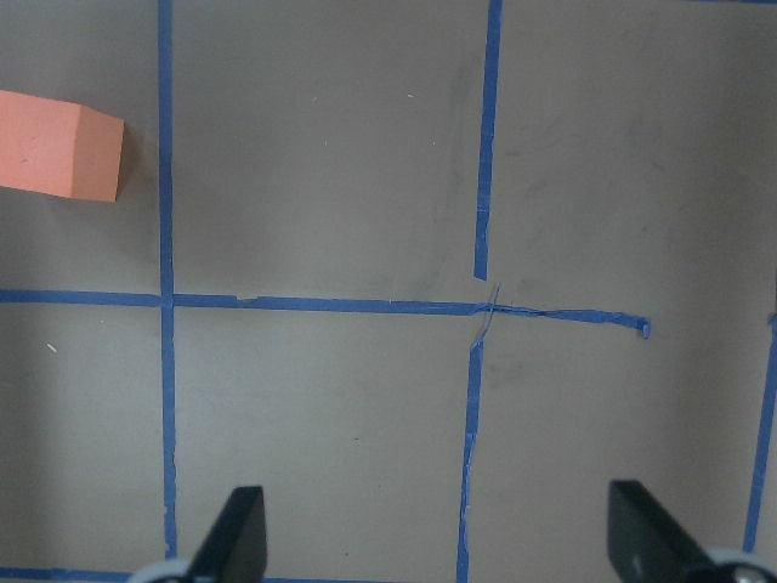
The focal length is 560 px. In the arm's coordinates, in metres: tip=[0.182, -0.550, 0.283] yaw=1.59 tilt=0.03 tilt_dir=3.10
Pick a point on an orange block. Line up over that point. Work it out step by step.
Orange block: pixel (61, 146)
Going straight down, the gripper lands at: (409, 339)
Offset right in the image ≈ -0.225 m
Offset up in the image ≈ 0.143 m
Image right, in the arm's axes = (cos(yaw), sin(yaw)) = (cos(1.59), sin(1.59)) = (-0.019, 1.000)
Image up, in the arm's axes = (-sin(yaw), cos(yaw)) = (-1.000, -0.019)
Move = offset right · image right + offset up · image up = -0.225 · (-0.019, 1.000) + 0.143 · (-1.000, -0.019) = (-0.139, -0.228) m
New position = tip + move = (0.182, -0.550) + (-0.139, -0.228) = (0.043, -0.778) m
Distance to move = √((-0.139)² + (-0.228)²) = 0.267 m
Lined up before the move (within 0.02 m)? 0.267 ≥ 0.02, so no
